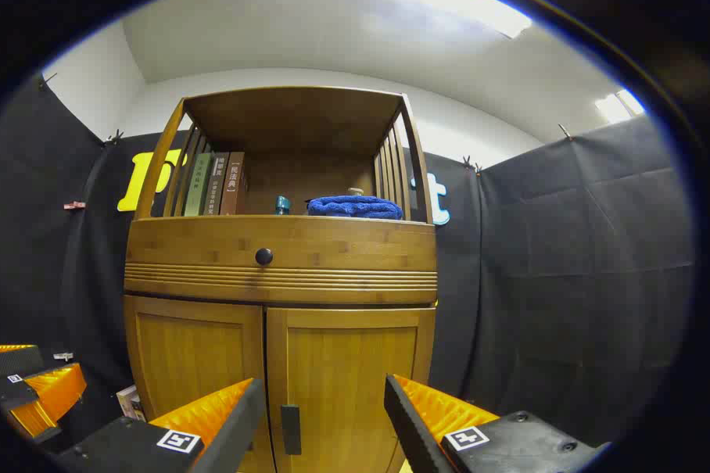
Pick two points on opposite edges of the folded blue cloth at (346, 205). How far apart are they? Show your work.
Physical size: about 17.7 cm
Opposite edges: (307, 203), (401, 208)
Size in pixels = sqrt((401 - 307)^2 + (208 - 203)^2) = 94 px
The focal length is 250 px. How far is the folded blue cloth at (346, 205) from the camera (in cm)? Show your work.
Distance = focal length * physical size / size in pixels = 250 * 17.7 / 94 = 47.1 cm
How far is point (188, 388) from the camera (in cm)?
33.1
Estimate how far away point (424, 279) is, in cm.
36.3
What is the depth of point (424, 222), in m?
0.395
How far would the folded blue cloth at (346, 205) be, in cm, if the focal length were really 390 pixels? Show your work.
Distance = focal length * physical size / size in pixels = 390 * 17.7 / 94 = 73.4 cm
